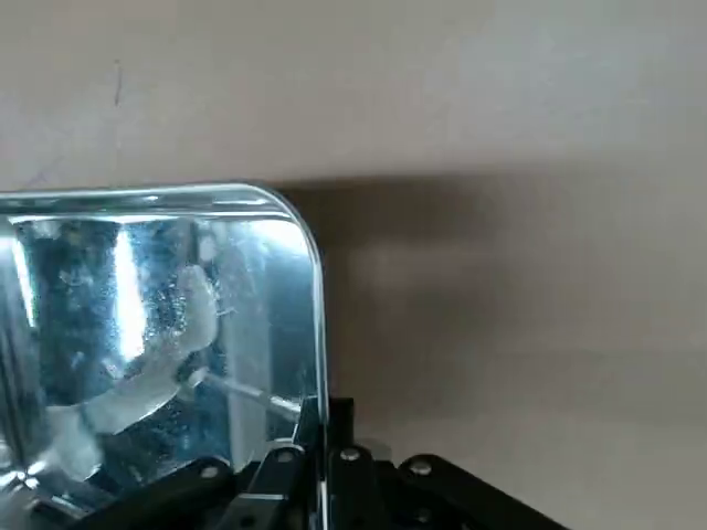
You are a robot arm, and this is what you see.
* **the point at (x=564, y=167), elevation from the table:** 0.0 centimetres.
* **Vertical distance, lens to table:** 17.7 centimetres.
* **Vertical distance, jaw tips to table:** 5.0 centimetres.
